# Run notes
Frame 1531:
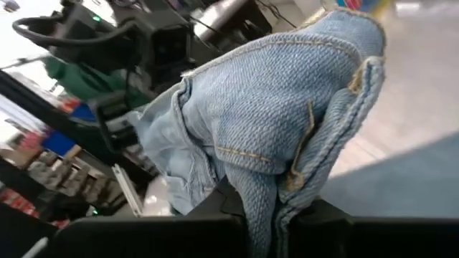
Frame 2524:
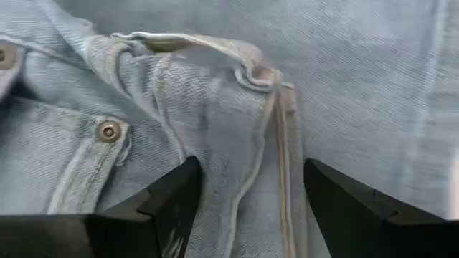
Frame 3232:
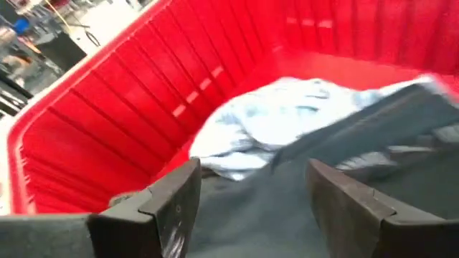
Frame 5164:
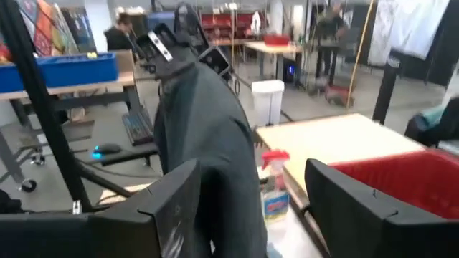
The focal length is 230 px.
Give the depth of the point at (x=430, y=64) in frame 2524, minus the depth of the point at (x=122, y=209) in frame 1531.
-608 millimeters
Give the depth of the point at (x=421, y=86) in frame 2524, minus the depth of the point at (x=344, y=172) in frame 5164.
-617 millimeters
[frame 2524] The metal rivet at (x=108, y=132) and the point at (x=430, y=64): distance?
152 millimeters
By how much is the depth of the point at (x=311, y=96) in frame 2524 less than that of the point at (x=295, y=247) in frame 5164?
612 millimeters
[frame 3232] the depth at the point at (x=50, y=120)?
264 millimeters
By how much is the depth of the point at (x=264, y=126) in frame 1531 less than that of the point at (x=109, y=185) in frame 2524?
43 millimeters
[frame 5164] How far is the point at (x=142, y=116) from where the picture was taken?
1432 millimeters
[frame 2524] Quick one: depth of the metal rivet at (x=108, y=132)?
110 millimeters
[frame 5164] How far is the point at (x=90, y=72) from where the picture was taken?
1897 millimeters
